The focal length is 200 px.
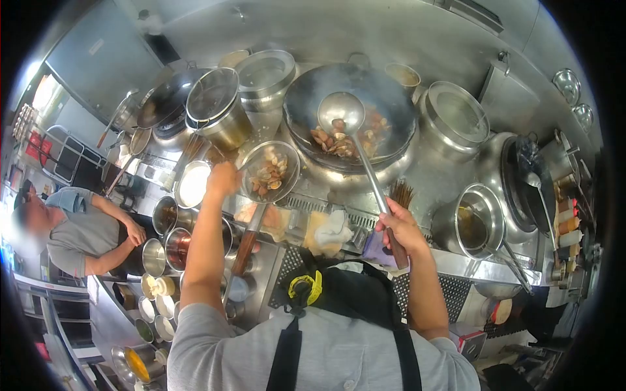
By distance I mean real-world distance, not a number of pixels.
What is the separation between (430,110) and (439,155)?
193 millimetres

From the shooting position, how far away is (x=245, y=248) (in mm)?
526

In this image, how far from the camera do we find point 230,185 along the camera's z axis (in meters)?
0.437

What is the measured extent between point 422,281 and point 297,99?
0.647 metres

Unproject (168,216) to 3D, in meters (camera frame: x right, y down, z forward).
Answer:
(-0.586, 0.080, 0.720)

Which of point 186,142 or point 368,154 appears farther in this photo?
point 186,142

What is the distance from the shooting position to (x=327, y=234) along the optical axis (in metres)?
0.550

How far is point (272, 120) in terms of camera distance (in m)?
0.834

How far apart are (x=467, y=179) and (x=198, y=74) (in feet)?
4.737

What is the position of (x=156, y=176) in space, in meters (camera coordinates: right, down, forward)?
(-0.771, -0.112, 0.836)

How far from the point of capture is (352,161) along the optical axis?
0.572 metres

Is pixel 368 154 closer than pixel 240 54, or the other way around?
pixel 368 154

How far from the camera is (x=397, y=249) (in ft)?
1.285

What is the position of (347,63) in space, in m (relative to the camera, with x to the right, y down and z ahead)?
(0.165, -0.499, 0.610)

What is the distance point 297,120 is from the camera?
0.618m

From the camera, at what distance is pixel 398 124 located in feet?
1.859

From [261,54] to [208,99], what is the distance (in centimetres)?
41.0

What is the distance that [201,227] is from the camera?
378 millimetres

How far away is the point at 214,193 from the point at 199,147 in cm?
57.7

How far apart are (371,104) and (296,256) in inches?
43.34
